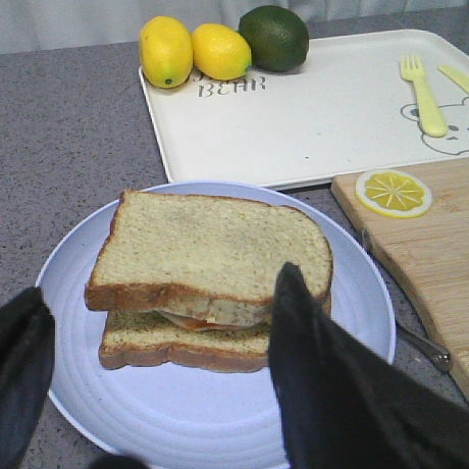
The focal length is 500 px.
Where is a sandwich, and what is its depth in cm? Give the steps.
Location: (188, 264)
Edge pixels: (90, 277), (330, 293)
Apparent size = √((330 − 90)² + (293 − 277)²) = 241 px
Actual size ≈ 13.9 cm
Depth = focal length × actual size ÷ apparent size = 500 × 13.9 ÷ 241 = 28.8 cm
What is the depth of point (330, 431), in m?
0.09
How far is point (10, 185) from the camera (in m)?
0.46
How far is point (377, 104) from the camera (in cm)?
53.3
